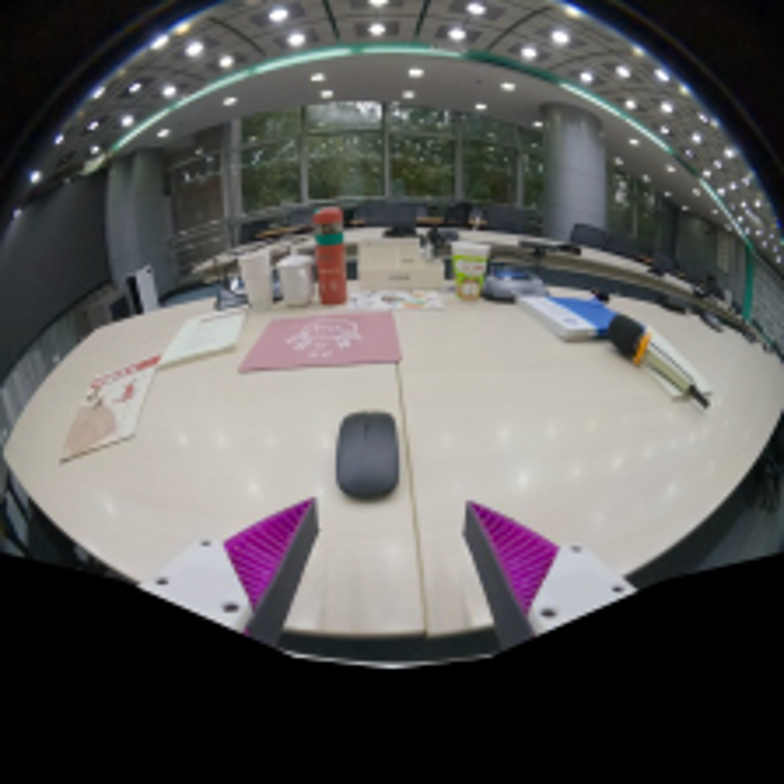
Query: How far should the jaws open to grab the mouse located at (369, 456)? No need to be exact.
Result: approx. 2 inches
Query: Camera distance of the pink sheet located at (362, 337)? No need to be exact.
Result: approx. 21 inches
